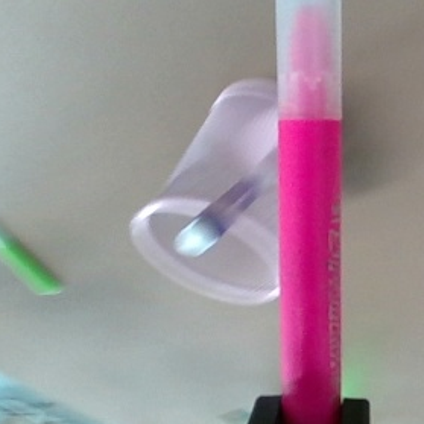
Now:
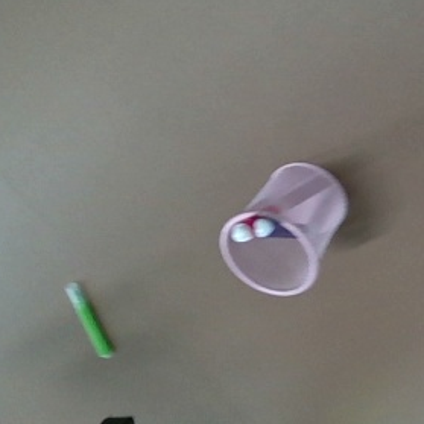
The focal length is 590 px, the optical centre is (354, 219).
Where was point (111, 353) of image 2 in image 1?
[53, 290]
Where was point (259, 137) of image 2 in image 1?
[173, 44]
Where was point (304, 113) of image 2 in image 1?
[240, 5]
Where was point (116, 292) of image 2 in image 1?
[37, 230]
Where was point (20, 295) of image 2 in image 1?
out of view
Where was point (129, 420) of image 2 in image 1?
on the gripper
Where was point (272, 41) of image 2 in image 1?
out of view
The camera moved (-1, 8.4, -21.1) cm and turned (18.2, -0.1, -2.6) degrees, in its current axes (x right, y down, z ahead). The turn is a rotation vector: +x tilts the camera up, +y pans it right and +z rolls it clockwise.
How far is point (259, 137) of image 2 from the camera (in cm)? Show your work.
Match in image 1: (173, 44)
Lens distortion: small
Without the rotation = (173, 44) rotated by (-18.2, 0.1, 2.6) degrees = (185, 229)
Disparity in y = 229 − 137 = 92 px
Pixels from centre = 229 − 219 = 10 px
Depth = (focal length × move down − pixels from centre × move ahead) ÷ disparity = (590 × 8.4 − 10 × (-21.1)) ÷ 92 = (4956 − (-211)) ÷ 92 = 5167 ÷ 92 = 56.2 cm
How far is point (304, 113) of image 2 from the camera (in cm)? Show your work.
Match in image 1: (240, 5)
Lens distortion: small
Without the rotation = (240, 5) rotated by (-18.2, 0.1, 2.6) degrees = (253, 197)
Disparity in y = 197 − 113 = 84 px
Pixels from centre = 197 − 219 = -22 px
Depth = (focal length × move down − pixels from centre × move ahead) ÷ disparity = (590 × 8.4 − (-22) × (-21.1)) ÷ 84 = (4956 − 464.2) ÷ 84 = 4491.8 ÷ 84 = 53.5 cm
